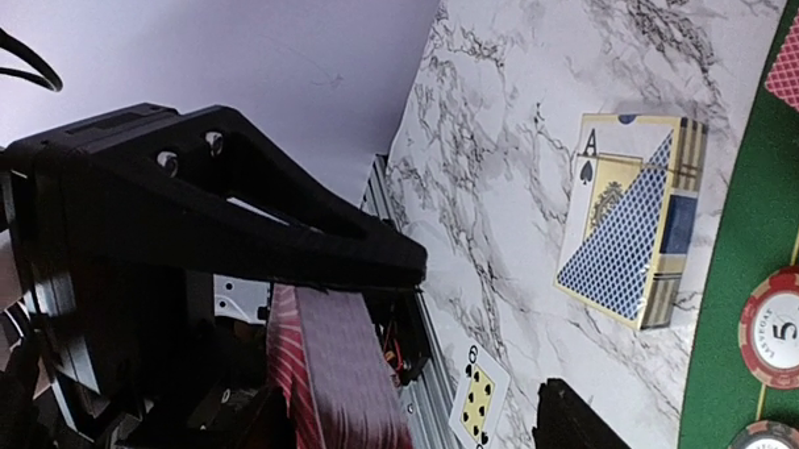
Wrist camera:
Need the left-right offset of the chip near [787, 332] wrt the fingertips.
A: 12.5 centimeters right
B: 12.5 centimeters left
A

